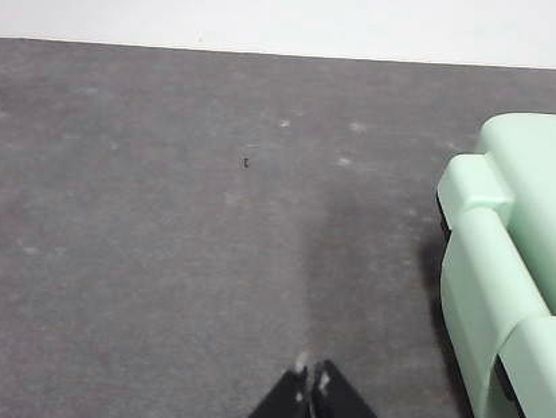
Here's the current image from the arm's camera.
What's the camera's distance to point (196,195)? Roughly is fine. About 0.42 m from the camera.
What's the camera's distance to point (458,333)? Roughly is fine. About 0.27 m from the camera.
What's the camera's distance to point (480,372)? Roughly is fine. About 0.24 m from the camera.
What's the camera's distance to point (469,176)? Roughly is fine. About 0.29 m from the camera.
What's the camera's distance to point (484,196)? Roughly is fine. About 0.27 m from the camera.
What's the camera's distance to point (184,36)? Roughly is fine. About 0.69 m from the camera.
